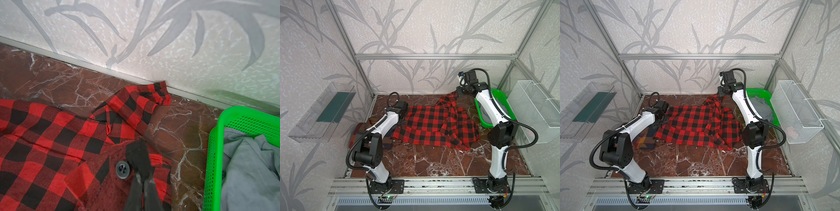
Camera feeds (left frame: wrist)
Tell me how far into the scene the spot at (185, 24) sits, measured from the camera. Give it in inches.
I'd estimate 9.3in.

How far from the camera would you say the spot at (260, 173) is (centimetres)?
About 29.0cm.

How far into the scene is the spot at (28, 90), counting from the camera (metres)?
That's 0.370m.

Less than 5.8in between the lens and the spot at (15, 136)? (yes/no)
No.

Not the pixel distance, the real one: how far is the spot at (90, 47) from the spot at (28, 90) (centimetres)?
Around 23.0cm.

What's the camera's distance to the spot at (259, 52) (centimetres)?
Estimated at 24.1cm.

